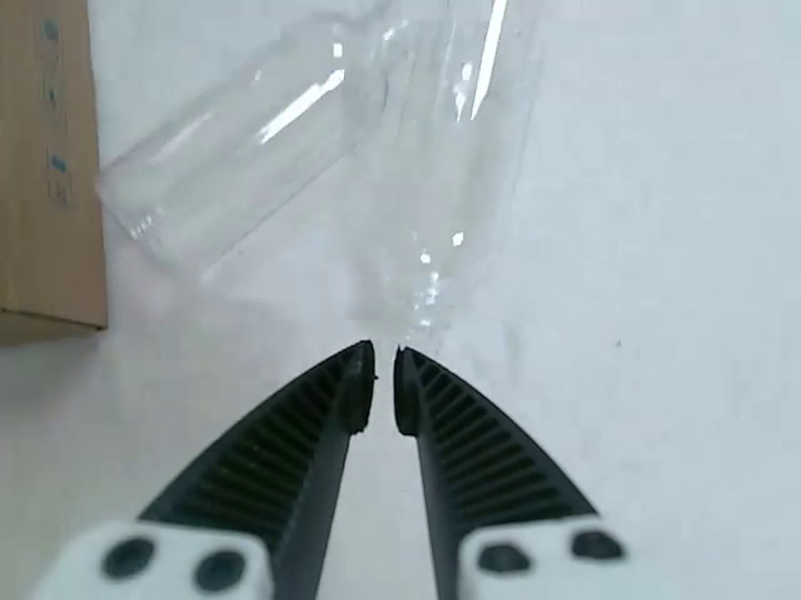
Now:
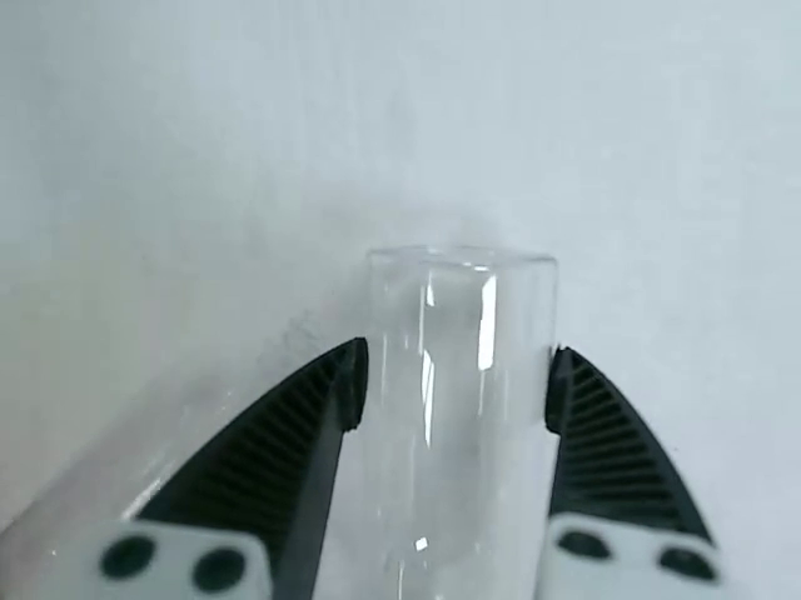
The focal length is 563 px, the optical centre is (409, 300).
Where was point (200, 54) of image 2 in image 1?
out of view
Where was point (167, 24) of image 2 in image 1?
out of view
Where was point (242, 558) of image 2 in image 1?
on the gripper
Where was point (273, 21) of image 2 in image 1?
out of view
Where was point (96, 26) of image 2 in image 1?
out of view
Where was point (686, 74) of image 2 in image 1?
out of view
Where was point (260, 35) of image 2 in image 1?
out of view
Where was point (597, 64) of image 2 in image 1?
out of view
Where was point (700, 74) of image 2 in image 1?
out of view
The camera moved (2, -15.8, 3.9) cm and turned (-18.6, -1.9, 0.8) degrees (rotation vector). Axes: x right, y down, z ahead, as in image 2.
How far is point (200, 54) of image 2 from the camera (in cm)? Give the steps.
In image 1: out of view, so can't triangulate
Estimated depth ≈ 13.9 cm
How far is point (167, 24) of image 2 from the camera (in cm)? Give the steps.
In image 1: out of view, so can't triangulate
Estimated depth ≈ 13.7 cm
